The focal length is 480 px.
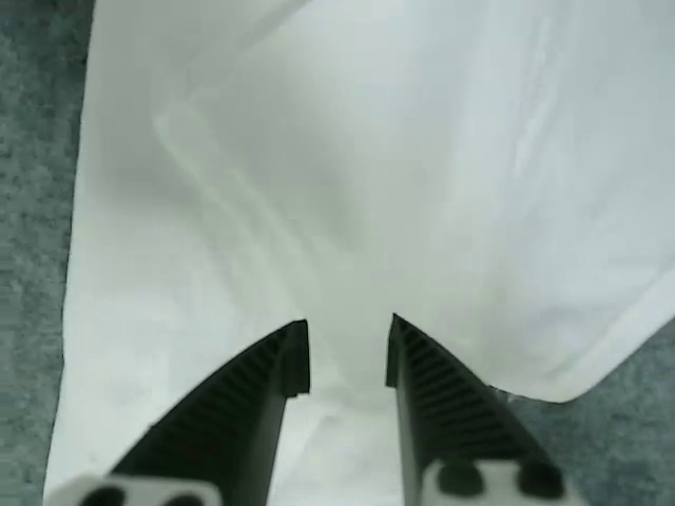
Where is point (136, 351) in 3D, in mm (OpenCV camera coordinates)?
(-76, 37, 182)

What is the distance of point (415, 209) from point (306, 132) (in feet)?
0.142

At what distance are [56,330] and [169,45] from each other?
11.3 cm

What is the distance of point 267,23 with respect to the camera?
138mm

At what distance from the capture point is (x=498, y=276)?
16.7cm

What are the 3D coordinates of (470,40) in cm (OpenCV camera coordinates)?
(3.9, -6.2, 13.9)

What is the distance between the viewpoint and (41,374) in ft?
0.616

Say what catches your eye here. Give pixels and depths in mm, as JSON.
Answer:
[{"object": "white shirt", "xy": [444, 157], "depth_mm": 152}]

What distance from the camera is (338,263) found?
16.6cm

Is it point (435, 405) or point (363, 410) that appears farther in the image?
point (363, 410)

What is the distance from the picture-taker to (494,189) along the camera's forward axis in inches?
6.13

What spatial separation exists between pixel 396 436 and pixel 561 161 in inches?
4.80

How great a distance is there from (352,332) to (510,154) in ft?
0.269

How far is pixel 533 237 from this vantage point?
16.2cm

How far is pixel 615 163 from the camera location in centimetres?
15.2

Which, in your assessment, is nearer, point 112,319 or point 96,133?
point 96,133

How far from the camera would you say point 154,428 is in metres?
0.089

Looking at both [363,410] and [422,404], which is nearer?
[422,404]
